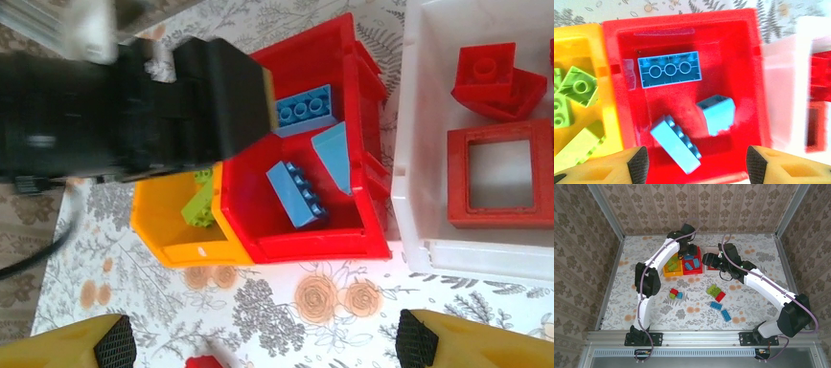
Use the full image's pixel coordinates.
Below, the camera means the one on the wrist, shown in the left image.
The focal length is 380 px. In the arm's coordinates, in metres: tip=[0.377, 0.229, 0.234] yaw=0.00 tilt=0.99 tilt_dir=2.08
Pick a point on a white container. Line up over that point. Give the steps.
White container: pixel (411, 130)
Going straight down, the gripper lands at: (451, 329)
Gap right in the picture ≈ 0.014 m, after correcting for the viewing angle (in raw pixels, the point is left of the landing spot)
Gap up in the picture ≈ 0.115 m
Picture right, in the arm's axes = (cos(yaw), sin(yaw)) = (cos(0.00), sin(0.00)) = (1.000, 0.000)
Picture up, in the arm's axes = (-sin(yaw), cos(yaw)) = (0.000, 1.000)
Move = gap right × picture right + gap up × picture up = 0.014 × (1.000, 0.000) + 0.115 × (0.000, 1.000) = (0.014, 0.115) m
Goal = tip + move = (0.377, 0.229) + (0.014, 0.115) = (0.391, 0.344) m
Length of the move = √(0.014² + 0.115²) = 0.116 m
Lined up before moving (within 0.02 m)? 0.116 ≥ 0.02, so no
